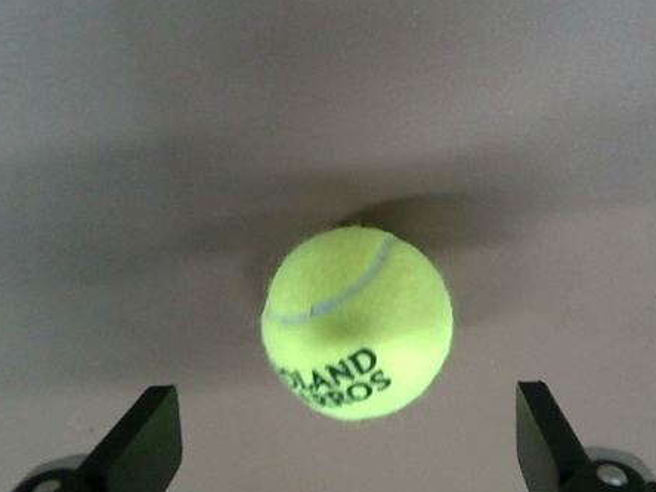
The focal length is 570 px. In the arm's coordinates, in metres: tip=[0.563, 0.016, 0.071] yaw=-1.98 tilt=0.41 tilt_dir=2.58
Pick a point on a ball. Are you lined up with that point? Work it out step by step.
Ball: pixel (358, 327)
Where the gripper would land: (354, 348)
Gap right in the image ~ 0.001 m
Gap up in the image ~ 0.006 m
Image right, in the arm's axes = (cos(yaw), sin(yaw)) = (cos(-1.98), sin(-1.98)) = (-0.398, -0.917)
Image up, in the arm's axes = (-sin(yaw), cos(yaw)) = (0.917, -0.398)
Move = gap right * image right + gap up * image up = 0.001 * (-0.398, -0.917) + 0.006 * (0.917, -0.398) = (0.005, -0.003) m
New position = tip + move = (0.563, 0.016) + (0.005, -0.003) = (0.568, 0.013) m
Distance to move = sqrt(0.005**2 + (-0.003)**2) = 0.006 m
Lined up (within 0.02 m)? 0.006 < 0.02, so yes
